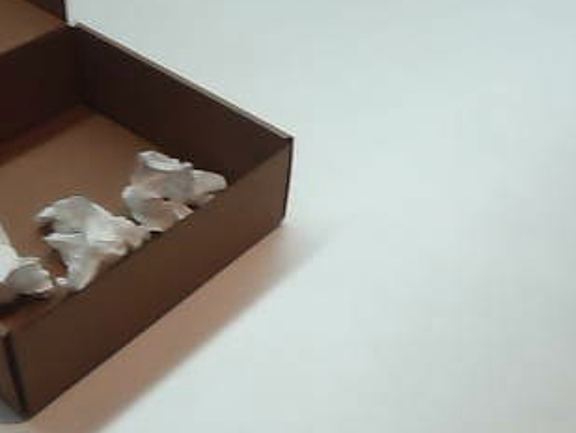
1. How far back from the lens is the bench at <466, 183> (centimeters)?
roughly 56.3 centimeters
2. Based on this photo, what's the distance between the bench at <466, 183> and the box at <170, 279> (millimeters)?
roughly 221 millimeters
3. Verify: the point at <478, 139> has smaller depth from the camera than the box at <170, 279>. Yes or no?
no
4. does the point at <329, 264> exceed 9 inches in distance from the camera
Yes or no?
yes
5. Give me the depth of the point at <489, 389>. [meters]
roughly 0.440 meters
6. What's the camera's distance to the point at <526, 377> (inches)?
roughly 17.6 inches
